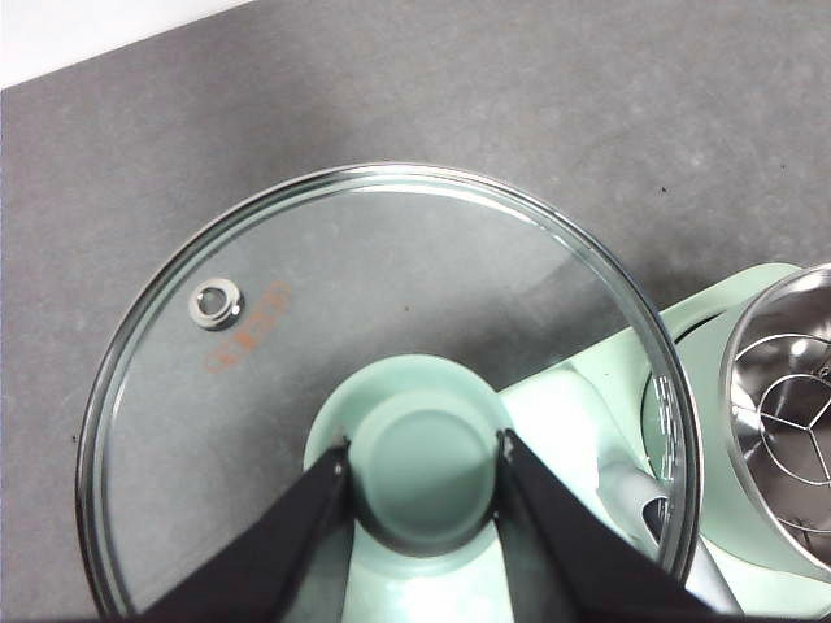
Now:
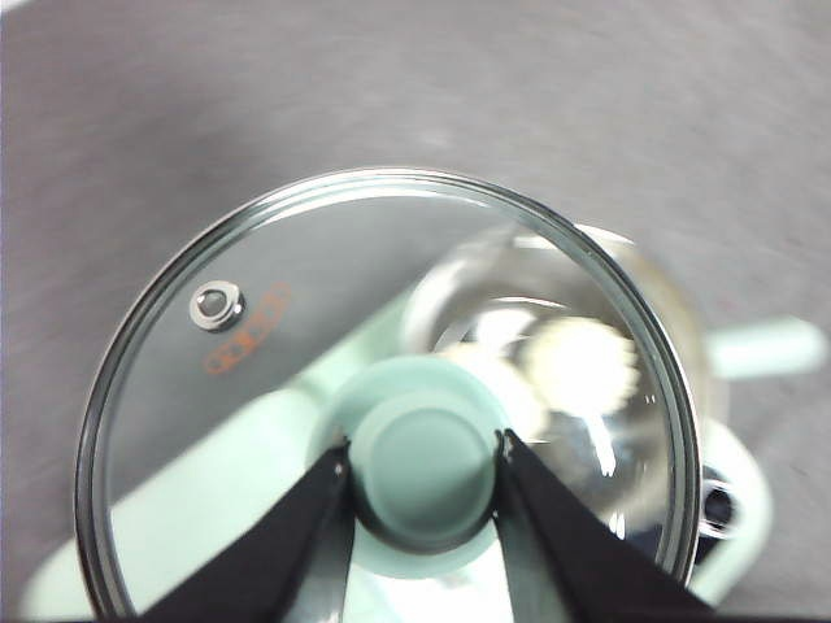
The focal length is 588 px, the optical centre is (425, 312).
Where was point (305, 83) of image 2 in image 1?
[580, 85]
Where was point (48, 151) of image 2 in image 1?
[344, 109]
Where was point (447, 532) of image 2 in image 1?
moved
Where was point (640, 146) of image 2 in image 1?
out of view
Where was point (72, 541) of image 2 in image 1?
hidden
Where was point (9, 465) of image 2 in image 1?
[273, 381]
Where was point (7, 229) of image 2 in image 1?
[300, 172]
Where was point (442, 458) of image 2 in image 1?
moved
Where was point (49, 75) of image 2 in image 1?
[353, 41]
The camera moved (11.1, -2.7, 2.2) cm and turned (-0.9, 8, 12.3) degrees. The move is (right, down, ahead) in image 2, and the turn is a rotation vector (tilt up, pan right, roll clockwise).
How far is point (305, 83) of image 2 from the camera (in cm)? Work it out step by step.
In image 1: (580, 85)
Lens distortion: small
With the camera's turn undone = (580, 85) rotated by (0.9, -8, -12.3) degrees = (445, 60)
Disparity in x = 445 - 305 = 140 px
Pixels from centre = 445 - 425 = 20 px
Depth = (focal length * move right - pixels from centre * move ahead) / disparity = (588 * 11.1 - 20 * 2.2) / 140 = (6526.8 - 44) / 140 = 6482.8 / 140 = 46.3 cm
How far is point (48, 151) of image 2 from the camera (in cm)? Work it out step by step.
In image 1: (344, 109)
Lens distortion: small
With the camera's turn undone = (344, 109) rotated by (0.9, -8, -12.3) degrees = (213, 123)
Disparity in x = 213 - 48 = 165 px
Pixels from centre = 213 - 425 = -212 px
Depth = (focal length * move right - pixels from centre * move ahead) / disparity = (588 * 11.1 - (-212) * 2.2) / 165 = (6526.8 - (-466.4)) / 165 = 6993.2 / 165 = 42.4 cm
